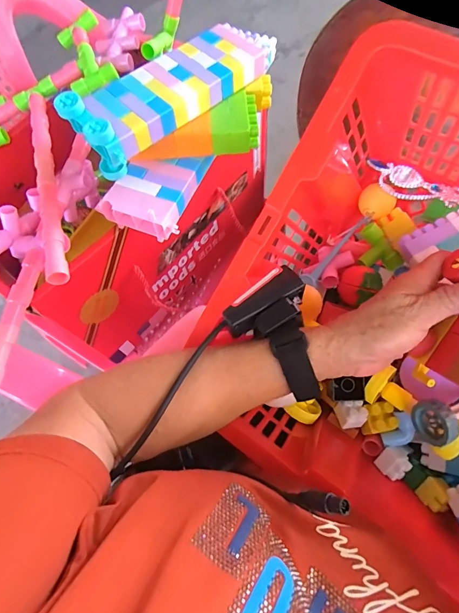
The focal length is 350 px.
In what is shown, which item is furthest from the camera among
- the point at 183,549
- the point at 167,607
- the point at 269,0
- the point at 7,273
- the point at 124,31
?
the point at 269,0

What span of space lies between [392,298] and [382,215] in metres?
0.161

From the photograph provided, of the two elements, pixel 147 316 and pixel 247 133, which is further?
pixel 147 316

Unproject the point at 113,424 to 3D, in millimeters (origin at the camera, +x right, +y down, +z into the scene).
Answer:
(-85, 87, 262)

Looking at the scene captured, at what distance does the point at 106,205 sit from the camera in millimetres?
349

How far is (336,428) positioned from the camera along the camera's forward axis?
0.368 m

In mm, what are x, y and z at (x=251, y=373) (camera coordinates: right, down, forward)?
(17, 51, 272)

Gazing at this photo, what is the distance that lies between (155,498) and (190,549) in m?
0.040

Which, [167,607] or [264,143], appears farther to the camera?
[264,143]

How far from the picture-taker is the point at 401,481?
0.352 meters

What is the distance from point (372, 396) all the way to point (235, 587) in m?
0.225

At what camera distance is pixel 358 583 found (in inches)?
8.37

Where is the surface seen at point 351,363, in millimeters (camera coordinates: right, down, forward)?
(93, 44, 271)

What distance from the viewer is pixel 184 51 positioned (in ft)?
1.147

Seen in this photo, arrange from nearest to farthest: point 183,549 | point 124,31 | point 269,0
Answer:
point 183,549, point 124,31, point 269,0

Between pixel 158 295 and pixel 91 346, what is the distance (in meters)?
0.112

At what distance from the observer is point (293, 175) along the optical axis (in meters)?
0.289

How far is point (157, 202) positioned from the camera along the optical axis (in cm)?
34.2

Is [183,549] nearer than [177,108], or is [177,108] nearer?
[183,549]

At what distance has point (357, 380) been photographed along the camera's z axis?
0.348 meters

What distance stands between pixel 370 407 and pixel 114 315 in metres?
0.323

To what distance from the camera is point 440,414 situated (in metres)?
0.300

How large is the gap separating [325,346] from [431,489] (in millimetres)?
199
